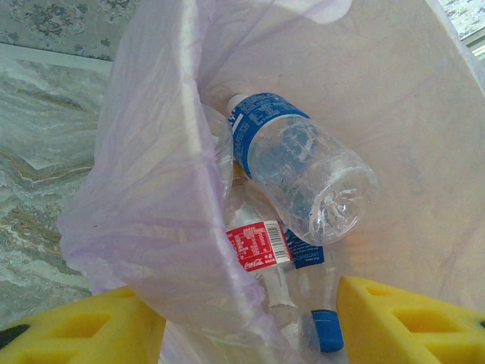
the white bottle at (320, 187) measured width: 5.3 cm
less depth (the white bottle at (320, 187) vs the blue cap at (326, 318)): the white bottle
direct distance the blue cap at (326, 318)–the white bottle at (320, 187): 14.4 cm
